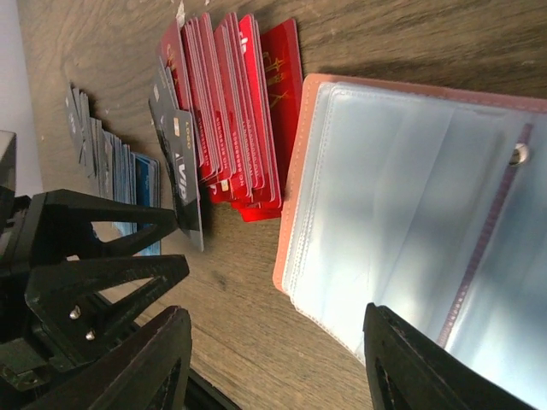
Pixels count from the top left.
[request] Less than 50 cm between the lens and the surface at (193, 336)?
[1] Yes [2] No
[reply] 1
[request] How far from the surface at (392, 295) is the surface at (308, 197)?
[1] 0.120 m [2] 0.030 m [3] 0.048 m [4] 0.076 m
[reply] 3
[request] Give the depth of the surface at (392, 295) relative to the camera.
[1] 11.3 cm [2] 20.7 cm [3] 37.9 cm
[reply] 1
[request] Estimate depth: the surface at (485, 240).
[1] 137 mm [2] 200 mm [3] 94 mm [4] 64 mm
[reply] 3
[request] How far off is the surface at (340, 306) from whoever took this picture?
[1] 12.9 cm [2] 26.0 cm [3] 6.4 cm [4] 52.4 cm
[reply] 1
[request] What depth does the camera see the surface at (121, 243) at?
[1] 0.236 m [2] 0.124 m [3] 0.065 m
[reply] 1
